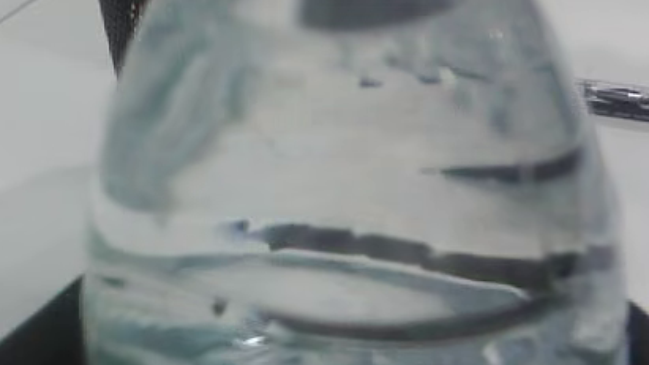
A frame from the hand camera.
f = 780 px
Should the TCP slide left or right to align with the pen? Right
fingertips to the pen, forward component along the gripper's axis only (cm)? Approximately 18.2 cm
